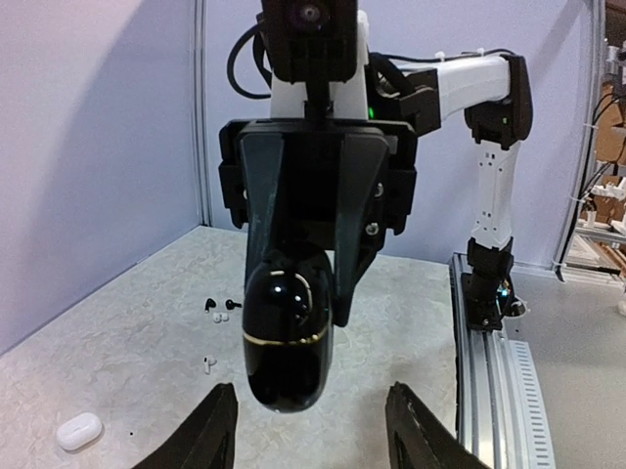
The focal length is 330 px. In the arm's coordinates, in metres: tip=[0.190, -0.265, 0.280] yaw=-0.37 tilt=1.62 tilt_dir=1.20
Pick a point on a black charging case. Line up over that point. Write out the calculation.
Black charging case: pixel (286, 342)
Spot straight below the gripper: (311, 402)
Error right in the image ≈ -0.008 m
Error up in the image ≈ -0.008 m, ignoring height (the point only appears above the landing spot because of the viewpoint)
Image right, in the arm's axes = (cos(yaw), sin(yaw)) = (cos(-0.37), sin(-0.37)) = (0.932, -0.362)
Image up, in the arm's axes = (-sin(yaw), cos(yaw)) = (0.362, 0.932)
Move = error right × image right + error up × image up = -0.008 × (0.932, -0.362) + (-0.008) × (0.362, 0.932) = (-0.010, -0.005) m
New position = tip + move = (0.190, -0.265) + (-0.010, -0.005) = (0.180, -0.270) m
Distance to move = √((-0.010)² + (-0.005)²) = 0.011 m
Lined up already (within 0.02 m)? 0.011 < 0.02, so yes
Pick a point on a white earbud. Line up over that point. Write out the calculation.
White earbud: pixel (208, 363)
Spot straight below the gripper: (311, 402)
Error right in the image ≈ -0.143 m
Error up in the image ≈ 0.276 m
Image right, in the arm's axes = (cos(yaw), sin(yaw)) = (cos(-0.37), sin(-0.37)) = (0.932, -0.362)
Image up, in the arm's axes = (-sin(yaw), cos(yaw)) = (0.362, 0.932)
Move = error right × image right + error up × image up = -0.143 × (0.932, -0.362) + 0.276 × (0.362, 0.932) = (-0.033, 0.309) m
New position = tip + move = (0.190, -0.265) + (-0.033, 0.309) = (0.157, 0.044) m
Distance to move = √((-0.033)² + 0.309²) = 0.311 m
Lined up already (within 0.02 m)? 0.311 ≥ 0.02, so no
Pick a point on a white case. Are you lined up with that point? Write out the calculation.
White case: pixel (78, 430)
Spot straight below the gripper: (311, 402)
Error right in the image ≈ -0.273 m
Error up in the image ≈ 0.106 m, ignoring height (the point only appears below the landing spot because of the viewpoint)
Image right, in the arm's axes = (cos(yaw), sin(yaw)) = (cos(-0.37), sin(-0.37)) = (0.932, -0.362)
Image up, in the arm's axes = (-sin(yaw), cos(yaw)) = (0.362, 0.932)
Move = error right × image right + error up × image up = -0.273 × (0.932, -0.362) + 0.106 × (0.362, 0.932) = (-0.216, 0.198) m
New position = tip + move = (0.190, -0.265) + (-0.216, 0.198) = (-0.026, -0.067) m
Distance to move = √((-0.216)² + 0.198²) = 0.293 m
Lined up (within 0.02 m)? 0.293 ≥ 0.02, so no
